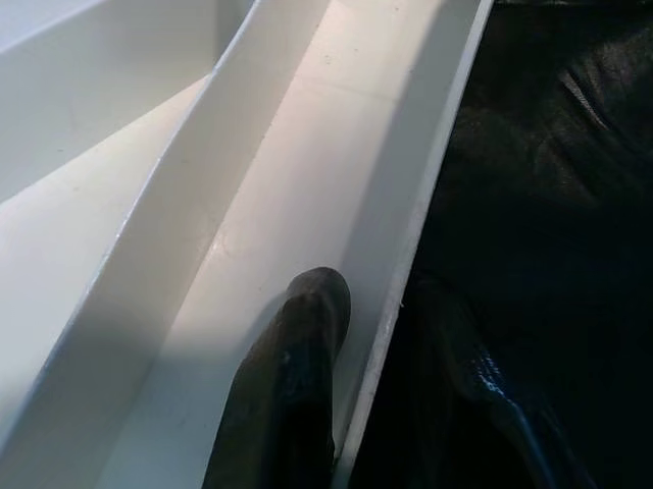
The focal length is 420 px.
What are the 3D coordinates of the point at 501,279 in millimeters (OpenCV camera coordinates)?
(44, 9, 107)

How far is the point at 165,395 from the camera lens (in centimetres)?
11.1

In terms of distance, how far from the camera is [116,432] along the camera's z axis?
11.7 cm

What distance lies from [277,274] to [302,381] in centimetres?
6.2

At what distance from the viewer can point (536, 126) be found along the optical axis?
128 millimetres

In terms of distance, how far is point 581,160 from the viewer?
0.403 ft

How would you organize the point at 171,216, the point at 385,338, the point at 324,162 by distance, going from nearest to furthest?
the point at 385,338 → the point at 171,216 → the point at 324,162

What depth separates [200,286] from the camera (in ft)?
0.401

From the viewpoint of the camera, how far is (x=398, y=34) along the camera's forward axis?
16.6 centimetres

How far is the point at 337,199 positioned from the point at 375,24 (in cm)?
8.6

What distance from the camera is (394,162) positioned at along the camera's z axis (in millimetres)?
135

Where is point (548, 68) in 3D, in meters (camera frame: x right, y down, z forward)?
(0.072, -0.059, 0.136)

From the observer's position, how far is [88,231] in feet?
0.432

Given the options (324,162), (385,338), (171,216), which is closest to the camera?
(385,338)

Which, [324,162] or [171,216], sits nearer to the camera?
[171,216]

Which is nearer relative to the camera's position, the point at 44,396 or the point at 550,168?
the point at 44,396

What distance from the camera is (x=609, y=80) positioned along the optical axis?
132 millimetres

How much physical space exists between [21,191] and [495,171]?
157mm

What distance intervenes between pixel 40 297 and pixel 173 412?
5.0cm

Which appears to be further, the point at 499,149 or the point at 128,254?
the point at 499,149

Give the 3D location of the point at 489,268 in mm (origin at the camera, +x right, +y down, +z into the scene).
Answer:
(41, 6, 109)

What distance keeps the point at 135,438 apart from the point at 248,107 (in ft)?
0.331

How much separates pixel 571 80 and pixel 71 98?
16.5cm
